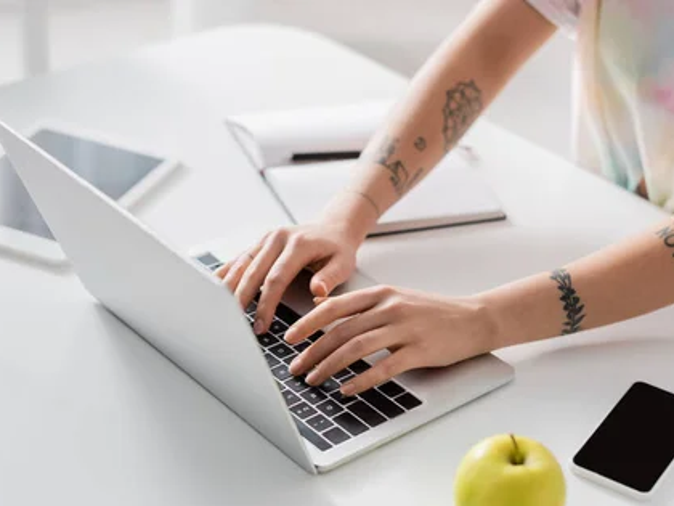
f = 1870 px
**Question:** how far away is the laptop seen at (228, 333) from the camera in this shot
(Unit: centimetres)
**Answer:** 125 cm.

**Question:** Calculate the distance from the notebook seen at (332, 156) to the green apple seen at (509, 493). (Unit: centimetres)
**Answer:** 57 cm.

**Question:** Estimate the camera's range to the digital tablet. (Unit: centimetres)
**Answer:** 159 cm.

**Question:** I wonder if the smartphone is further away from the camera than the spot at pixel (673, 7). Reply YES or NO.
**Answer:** NO.

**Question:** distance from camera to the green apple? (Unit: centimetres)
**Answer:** 124 cm.

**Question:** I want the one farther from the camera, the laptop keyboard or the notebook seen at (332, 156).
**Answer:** The notebook.

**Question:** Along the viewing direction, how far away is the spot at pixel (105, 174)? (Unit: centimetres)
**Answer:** 166 cm.

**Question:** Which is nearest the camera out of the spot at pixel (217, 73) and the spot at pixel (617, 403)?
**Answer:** The spot at pixel (617, 403).

